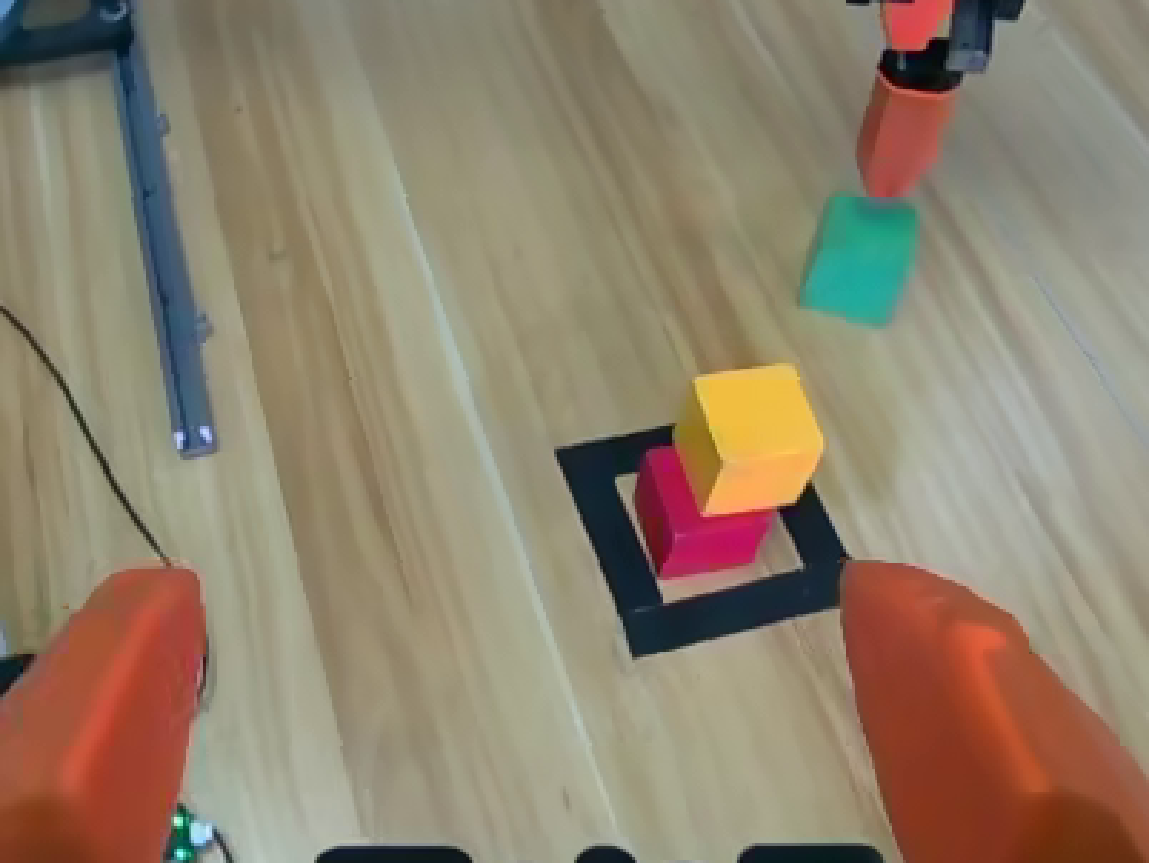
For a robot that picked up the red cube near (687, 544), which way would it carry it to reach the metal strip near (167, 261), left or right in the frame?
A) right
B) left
B
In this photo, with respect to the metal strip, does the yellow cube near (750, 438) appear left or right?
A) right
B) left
A
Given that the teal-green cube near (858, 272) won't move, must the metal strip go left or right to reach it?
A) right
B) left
A
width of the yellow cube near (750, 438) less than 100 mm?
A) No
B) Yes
B
